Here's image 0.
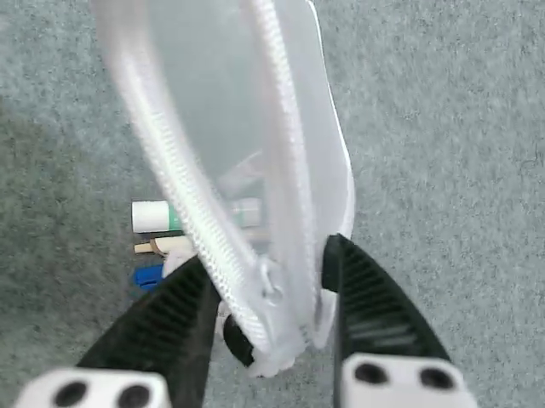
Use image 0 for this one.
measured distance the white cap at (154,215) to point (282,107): 15.8 cm
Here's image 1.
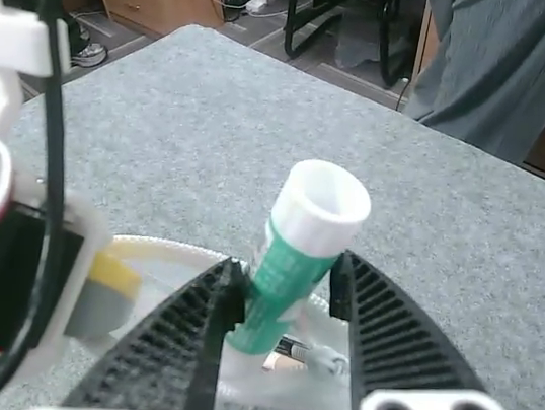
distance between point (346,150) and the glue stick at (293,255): 37.8 cm
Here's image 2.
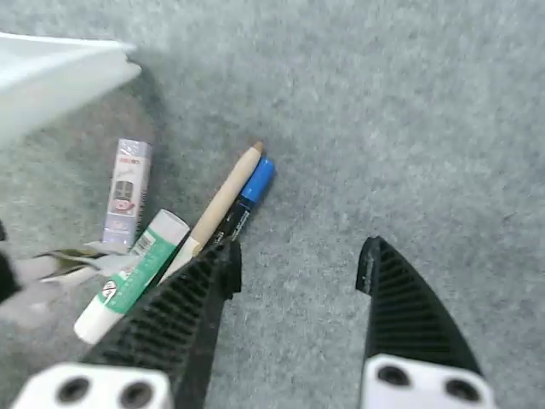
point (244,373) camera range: 22.0 cm
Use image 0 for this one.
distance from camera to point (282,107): 9.8 cm
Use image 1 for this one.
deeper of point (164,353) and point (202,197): point (202,197)
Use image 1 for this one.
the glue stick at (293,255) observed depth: 11.4 cm
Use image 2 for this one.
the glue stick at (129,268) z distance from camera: 20.7 cm
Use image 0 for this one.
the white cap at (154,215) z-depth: 23.4 cm
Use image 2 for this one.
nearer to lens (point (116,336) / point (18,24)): point (116,336)
